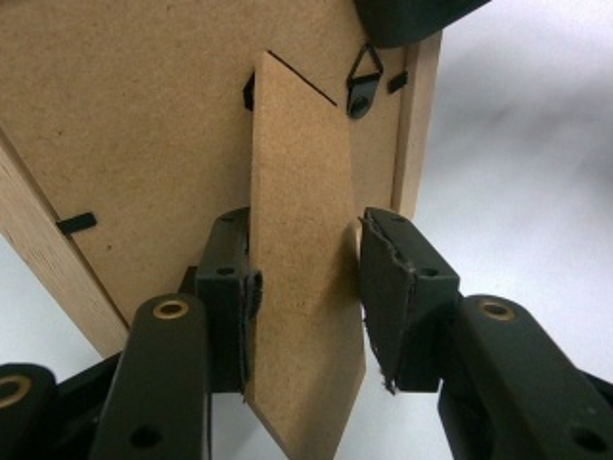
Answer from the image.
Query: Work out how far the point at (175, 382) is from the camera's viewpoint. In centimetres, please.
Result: roughly 5.4 cm
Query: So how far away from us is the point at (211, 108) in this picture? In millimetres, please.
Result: roughly 90 mm
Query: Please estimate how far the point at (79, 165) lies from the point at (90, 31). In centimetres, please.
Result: roughly 2.5 cm
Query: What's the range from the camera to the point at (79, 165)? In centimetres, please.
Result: roughly 7.8 cm
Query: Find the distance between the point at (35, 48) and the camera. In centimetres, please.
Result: roughly 6.4 cm
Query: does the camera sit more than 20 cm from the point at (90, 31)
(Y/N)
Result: N
